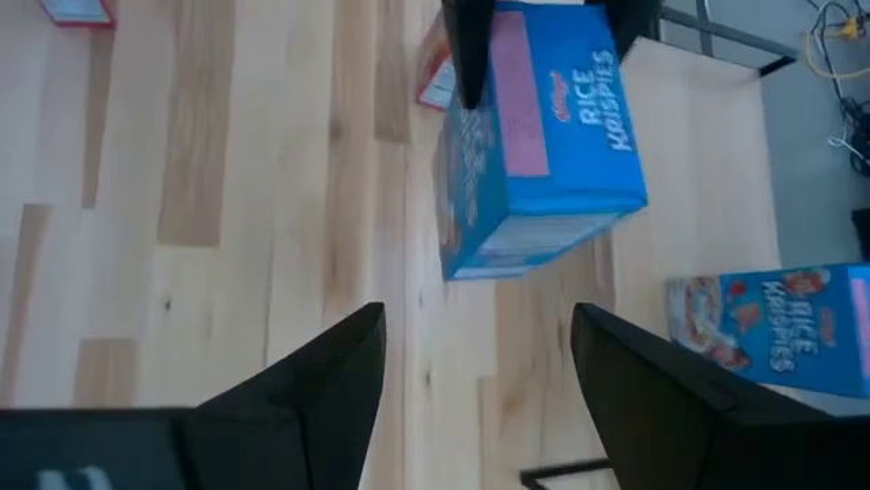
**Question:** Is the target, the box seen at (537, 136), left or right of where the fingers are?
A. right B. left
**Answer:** A

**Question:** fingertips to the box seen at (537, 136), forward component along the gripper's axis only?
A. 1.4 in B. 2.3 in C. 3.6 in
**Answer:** A

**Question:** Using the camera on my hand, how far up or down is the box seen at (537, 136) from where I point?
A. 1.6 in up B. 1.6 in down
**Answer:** A

